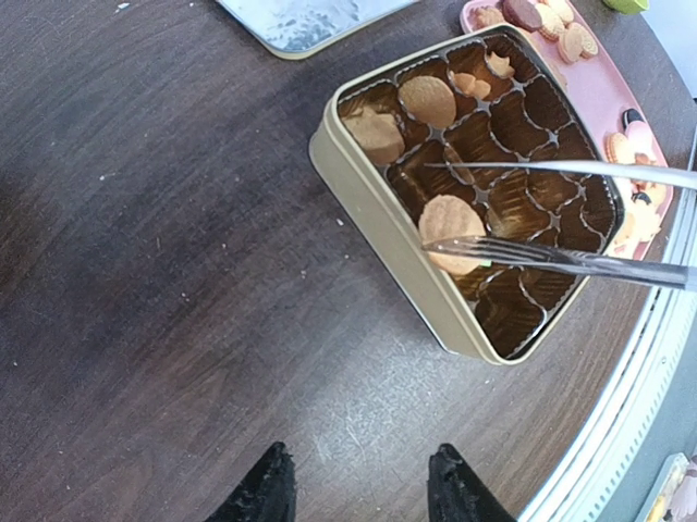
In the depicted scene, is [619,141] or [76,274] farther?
[619,141]

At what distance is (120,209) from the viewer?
185 millimetres

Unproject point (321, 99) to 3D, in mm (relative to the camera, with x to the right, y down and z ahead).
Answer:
(-24, -116, 227)

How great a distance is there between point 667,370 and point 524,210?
0.333m

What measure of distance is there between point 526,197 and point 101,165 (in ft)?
0.915

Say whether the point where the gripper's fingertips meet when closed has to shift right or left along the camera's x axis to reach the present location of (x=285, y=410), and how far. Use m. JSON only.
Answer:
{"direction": "left", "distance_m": 0.044}

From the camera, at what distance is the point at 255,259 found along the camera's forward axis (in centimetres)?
20.8

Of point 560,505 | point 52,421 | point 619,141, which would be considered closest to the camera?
point 52,421

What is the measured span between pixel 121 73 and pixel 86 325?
165 mm

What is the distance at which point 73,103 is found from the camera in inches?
6.89

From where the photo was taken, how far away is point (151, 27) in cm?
19.2

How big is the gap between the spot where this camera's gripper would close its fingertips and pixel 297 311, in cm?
12.9

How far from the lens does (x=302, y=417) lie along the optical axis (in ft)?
0.687

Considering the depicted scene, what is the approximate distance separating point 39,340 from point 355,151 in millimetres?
217

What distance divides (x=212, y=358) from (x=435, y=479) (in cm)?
15.3

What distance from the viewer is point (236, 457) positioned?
0.640 ft

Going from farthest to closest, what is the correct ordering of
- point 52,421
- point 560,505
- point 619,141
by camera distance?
point 619,141 → point 560,505 → point 52,421

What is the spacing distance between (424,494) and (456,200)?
0.203 metres

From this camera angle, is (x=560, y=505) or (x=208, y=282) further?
(x=560, y=505)

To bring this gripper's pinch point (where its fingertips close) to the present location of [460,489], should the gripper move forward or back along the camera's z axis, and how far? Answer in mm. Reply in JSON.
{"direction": "back", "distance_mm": 25}

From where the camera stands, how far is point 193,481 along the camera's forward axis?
18.5cm

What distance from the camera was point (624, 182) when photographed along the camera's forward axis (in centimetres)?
31.1

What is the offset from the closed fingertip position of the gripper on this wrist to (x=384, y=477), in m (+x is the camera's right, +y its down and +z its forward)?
(0.017, 0.086, 0.129)

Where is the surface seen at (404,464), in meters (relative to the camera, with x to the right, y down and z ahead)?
(0.032, 0.132, 0.227)

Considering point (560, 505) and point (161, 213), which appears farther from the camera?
point (560, 505)

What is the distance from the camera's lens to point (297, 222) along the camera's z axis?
0.217 meters

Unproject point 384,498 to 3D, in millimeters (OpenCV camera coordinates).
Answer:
(19, 156, 221)
